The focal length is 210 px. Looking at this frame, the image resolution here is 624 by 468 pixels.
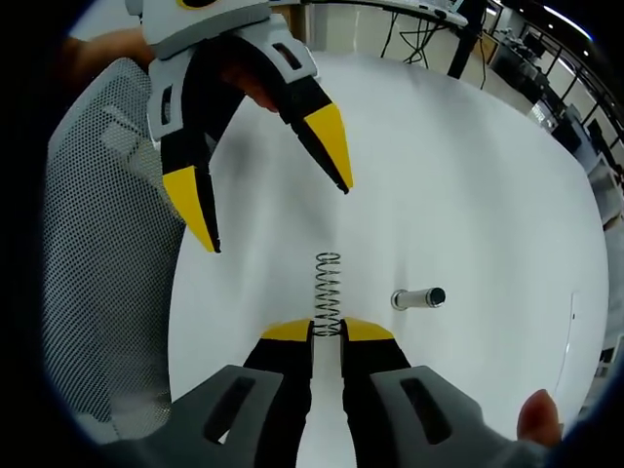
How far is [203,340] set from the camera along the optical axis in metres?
0.138

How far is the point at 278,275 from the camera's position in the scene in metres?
0.158

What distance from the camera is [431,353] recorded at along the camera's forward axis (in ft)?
0.432

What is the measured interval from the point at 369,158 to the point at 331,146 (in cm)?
10.6

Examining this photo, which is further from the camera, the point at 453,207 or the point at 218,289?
the point at 453,207

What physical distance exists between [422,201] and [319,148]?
0.403 feet

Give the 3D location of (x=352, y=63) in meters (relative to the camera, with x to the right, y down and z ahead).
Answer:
(0.058, -0.300, 0.278)

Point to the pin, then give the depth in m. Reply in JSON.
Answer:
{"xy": [419, 297], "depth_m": 0.107}

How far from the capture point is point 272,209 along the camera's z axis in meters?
0.178

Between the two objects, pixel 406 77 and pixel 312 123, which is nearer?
pixel 312 123

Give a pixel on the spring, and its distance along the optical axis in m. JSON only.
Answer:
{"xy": [327, 287], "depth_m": 0.154}

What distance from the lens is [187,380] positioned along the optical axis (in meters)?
0.122

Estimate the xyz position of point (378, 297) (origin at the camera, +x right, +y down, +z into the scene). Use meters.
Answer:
(0.045, 0.051, 0.150)

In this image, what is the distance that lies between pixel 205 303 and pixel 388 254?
0.524ft

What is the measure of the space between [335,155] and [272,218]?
90 millimetres

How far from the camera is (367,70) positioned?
26.8 cm

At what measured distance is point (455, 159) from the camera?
7.84 inches

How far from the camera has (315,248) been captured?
0.541ft
